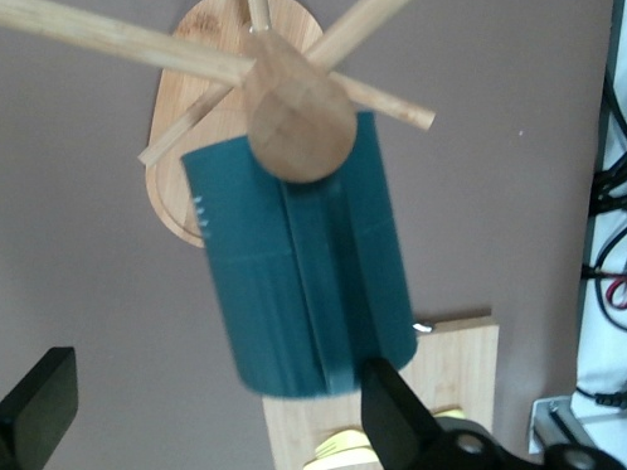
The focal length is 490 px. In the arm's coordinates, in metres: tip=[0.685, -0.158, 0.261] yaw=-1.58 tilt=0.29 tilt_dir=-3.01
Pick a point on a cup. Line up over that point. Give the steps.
Cup: pixel (296, 263)
Where the gripper would land: (223, 153)
Error right in the image ≈ 0.025 m
Error up in the image ≈ 0.044 m (measured in the arm's xy plane; from this camera angle, the point appears below the landing spot)
Image right, in the arm's axes = (cos(yaw), sin(yaw)) = (cos(-1.58), sin(-1.58)) = (-0.009, -1.000)
Image up, in the arm's axes = (-sin(yaw), cos(yaw)) = (1.000, -0.009)
Move = error right × image right + error up × image up = 0.025 × (-0.009, -1.000) + 0.044 × (1.000, -0.009) = (0.044, -0.025) m
Goal = tip + move = (0.685, -0.158) + (0.044, -0.025) = (0.729, -0.183) m
Length of the move = √(0.044² + (-0.025)²) = 0.051 m
Lined up before the move (within 0.02 m)? 0.051 ≥ 0.02, so no
